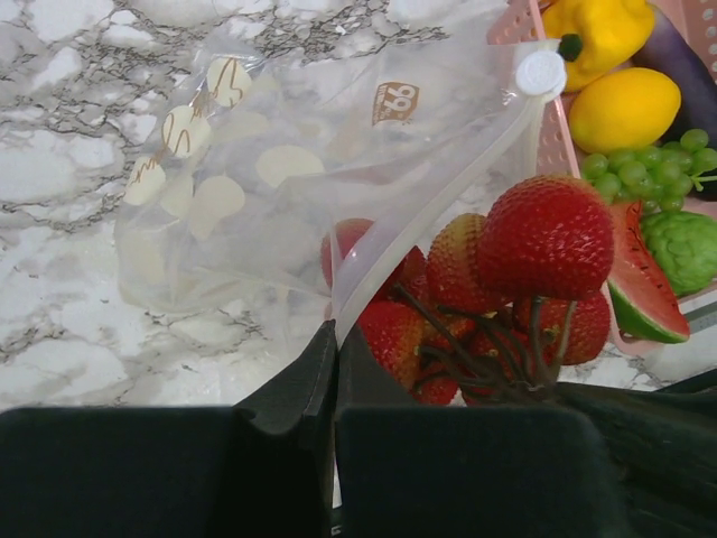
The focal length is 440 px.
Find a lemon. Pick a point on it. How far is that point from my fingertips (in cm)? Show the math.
Where the fingertips would meet: pixel (342, 330), depth: about 14.9 cm
Lemon: pixel (624, 109), depth: about 33.6 cm
Forward = object depth - fingertip depth = 33.6 - 14.9 = 18.7 cm
Right of the fingertips: about 21.0 cm
Down from the fingertips: about -14.7 cm
Straight-line distance = sqrt(forward^2 + right^2 + down^2) = sqrt(18.7^2 + 21.0^2 + (-14.7)^2) = 31.7 cm
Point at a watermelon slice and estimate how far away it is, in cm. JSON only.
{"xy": [639, 286], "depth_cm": 33.0}
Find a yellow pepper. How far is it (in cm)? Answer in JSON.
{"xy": [605, 27], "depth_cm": 31.5}
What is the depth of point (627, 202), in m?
0.35
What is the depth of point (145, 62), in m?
0.33
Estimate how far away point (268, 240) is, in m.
0.35
